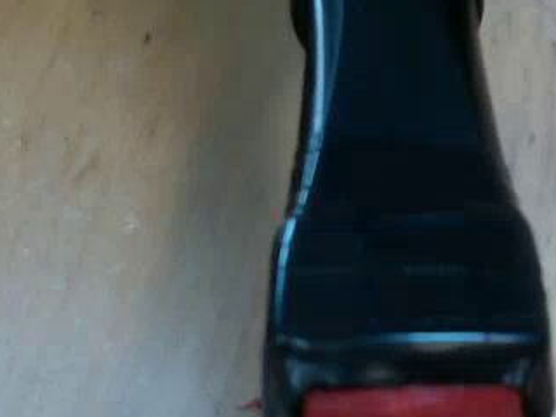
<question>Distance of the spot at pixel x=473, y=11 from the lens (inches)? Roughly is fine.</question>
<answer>Approximately 5 inches</answer>
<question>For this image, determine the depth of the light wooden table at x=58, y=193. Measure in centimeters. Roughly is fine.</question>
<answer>Approximately 26 centimeters</answer>
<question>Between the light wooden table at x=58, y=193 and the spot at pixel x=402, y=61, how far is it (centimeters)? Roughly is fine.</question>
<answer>Approximately 15 centimeters</answer>
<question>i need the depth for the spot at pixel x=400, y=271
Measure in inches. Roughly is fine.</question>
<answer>Approximately 4 inches</answer>
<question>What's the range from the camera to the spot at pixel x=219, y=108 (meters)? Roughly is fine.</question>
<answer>Approximately 0.27 meters</answer>
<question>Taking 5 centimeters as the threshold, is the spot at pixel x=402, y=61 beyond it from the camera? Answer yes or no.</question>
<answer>Yes</answer>
